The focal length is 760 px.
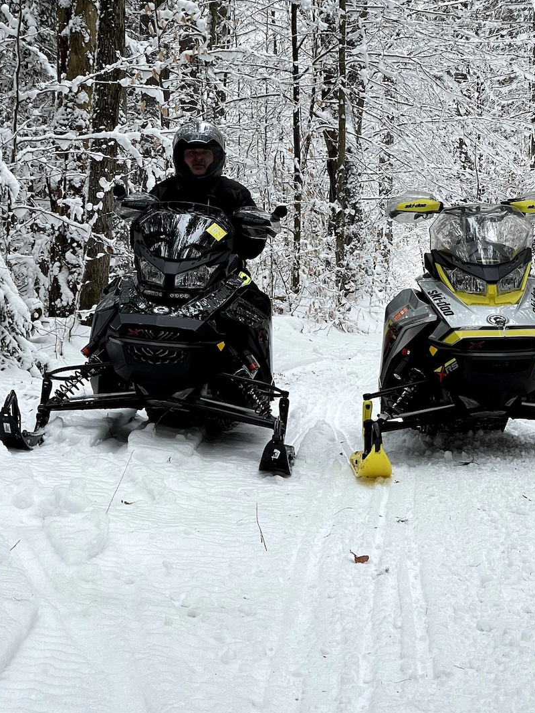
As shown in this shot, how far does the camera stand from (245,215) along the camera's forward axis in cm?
476

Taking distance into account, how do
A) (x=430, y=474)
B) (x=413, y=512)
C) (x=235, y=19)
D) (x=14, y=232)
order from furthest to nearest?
(x=235, y=19), (x=14, y=232), (x=430, y=474), (x=413, y=512)

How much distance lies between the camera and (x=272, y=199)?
13.2m

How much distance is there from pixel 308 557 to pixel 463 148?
46.6ft

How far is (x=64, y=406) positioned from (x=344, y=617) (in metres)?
2.48

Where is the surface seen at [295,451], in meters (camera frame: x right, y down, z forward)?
(0.18, 0.58, 4.72)

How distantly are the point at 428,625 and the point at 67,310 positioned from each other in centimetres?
636

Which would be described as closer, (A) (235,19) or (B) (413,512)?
(B) (413,512)

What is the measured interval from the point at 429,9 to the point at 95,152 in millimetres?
8445

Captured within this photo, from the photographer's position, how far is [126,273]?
4845mm

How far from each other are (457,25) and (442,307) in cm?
1088

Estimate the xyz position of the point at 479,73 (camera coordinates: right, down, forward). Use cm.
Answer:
(419, -561, 1460)

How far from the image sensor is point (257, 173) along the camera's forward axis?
13908 mm

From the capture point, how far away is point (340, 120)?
13.0m

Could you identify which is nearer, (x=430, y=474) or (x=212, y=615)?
(x=212, y=615)

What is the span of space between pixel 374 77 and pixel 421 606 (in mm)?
12969

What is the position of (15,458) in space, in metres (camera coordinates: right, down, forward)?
(-1.33, 0.54, 4.08)

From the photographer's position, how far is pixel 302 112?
1317 centimetres

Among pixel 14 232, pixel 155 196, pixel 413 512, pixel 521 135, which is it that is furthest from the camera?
pixel 521 135

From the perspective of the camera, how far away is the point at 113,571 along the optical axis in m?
2.87

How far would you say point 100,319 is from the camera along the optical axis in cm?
473

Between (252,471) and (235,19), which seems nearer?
(252,471)

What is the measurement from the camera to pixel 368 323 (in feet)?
47.5
